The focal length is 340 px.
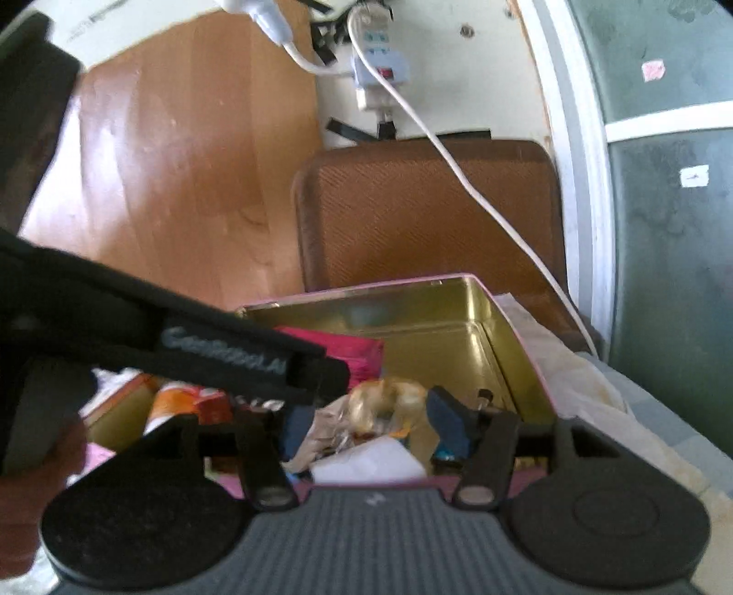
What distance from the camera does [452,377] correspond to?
0.306 meters

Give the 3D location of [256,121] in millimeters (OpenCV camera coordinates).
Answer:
(-151, -247, 364)

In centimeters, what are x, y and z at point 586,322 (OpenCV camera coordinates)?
(29.7, 1.2, 41.1)

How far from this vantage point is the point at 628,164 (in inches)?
10.98

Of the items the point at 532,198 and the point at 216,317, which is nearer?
the point at 216,317

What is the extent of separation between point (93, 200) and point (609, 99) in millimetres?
732

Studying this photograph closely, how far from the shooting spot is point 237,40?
0.325 meters

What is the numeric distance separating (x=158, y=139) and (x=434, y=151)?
0.380 meters

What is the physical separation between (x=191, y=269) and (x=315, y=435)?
1.166 feet

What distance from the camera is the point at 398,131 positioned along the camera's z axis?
396 millimetres

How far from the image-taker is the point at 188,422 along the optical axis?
79 mm

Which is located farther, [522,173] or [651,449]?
[522,173]

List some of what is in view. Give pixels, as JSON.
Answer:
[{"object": "tin", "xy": [518, 362]}, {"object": "white cable", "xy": [481, 197]}]

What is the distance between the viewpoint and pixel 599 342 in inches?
15.24

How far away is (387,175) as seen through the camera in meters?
0.386

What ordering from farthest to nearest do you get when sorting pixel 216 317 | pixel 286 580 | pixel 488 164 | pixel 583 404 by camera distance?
1. pixel 488 164
2. pixel 583 404
3. pixel 216 317
4. pixel 286 580

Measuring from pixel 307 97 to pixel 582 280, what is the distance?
0.441 metres

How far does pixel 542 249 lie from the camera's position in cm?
42.6
